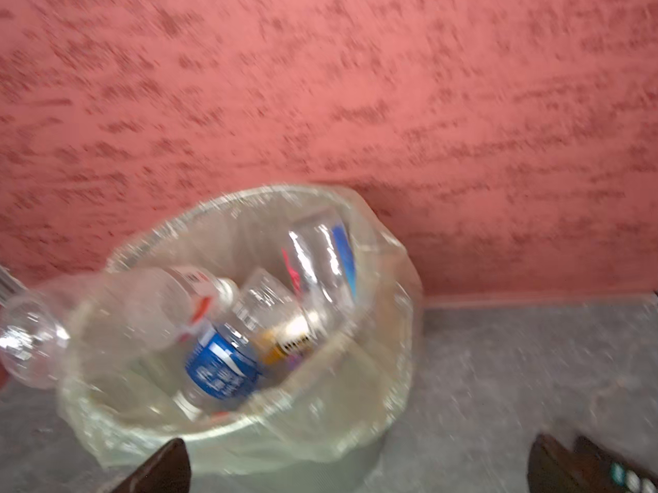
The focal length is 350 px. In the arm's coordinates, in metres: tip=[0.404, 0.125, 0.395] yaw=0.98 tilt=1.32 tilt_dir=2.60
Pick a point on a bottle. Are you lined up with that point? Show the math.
Bottle: pixel (120, 315)
Where the gripper would land if lowered vertically: below the picture
Gap right in the picture: about -0.236 m
Gap up in the picture: about 0.172 m
Picture right, in the arm's axes = (cos(yaw), sin(yaw)) = (cos(0.98), sin(0.98)) = (0.557, 0.830)
Picture up, in the arm's axes = (-sin(yaw), cos(yaw)) = (-0.830, 0.557)
Move = gap right * picture right + gap up * picture up = -0.236 * (0.557, 0.830) + 0.172 * (-0.830, 0.557) = (-0.274, -0.100) m
New position = tip + move = (0.404, 0.125) + (-0.274, -0.100) = (0.130, 0.025) m
Distance to move = sqrt((-0.274)^2 + (-0.100)^2) = 0.292 m
Lined up (within 0.02 m)? 0.292 >= 0.02, so no
